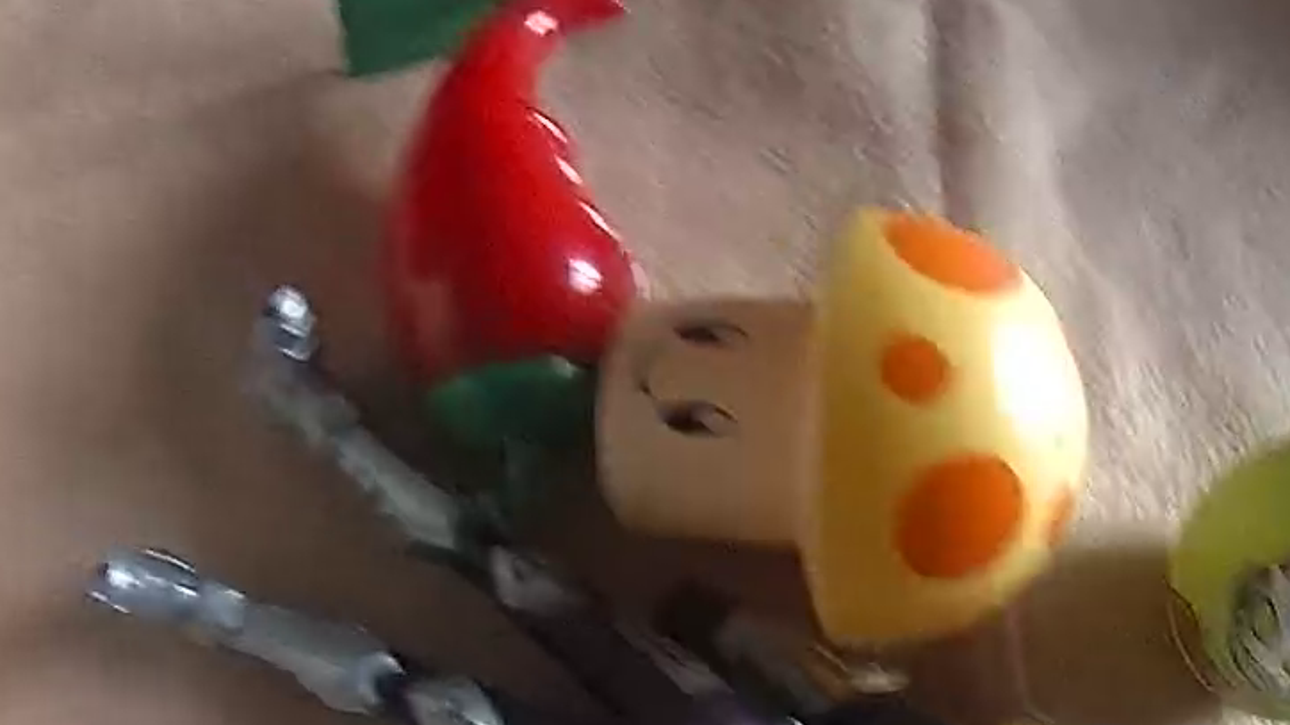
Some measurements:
[request] Is the mushroom toy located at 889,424 narrower than 90 mm or not? Yes or no?
[reply] Yes
[request] Going by the photo, to move the tan cloth located at 9,38 to where the mushroom toy is, would you go right or left?
[reply] right
[request] On the screen, which way vertically is the tan cloth located at 9,38 from the mushroom toy? Up or down?
[reply] up
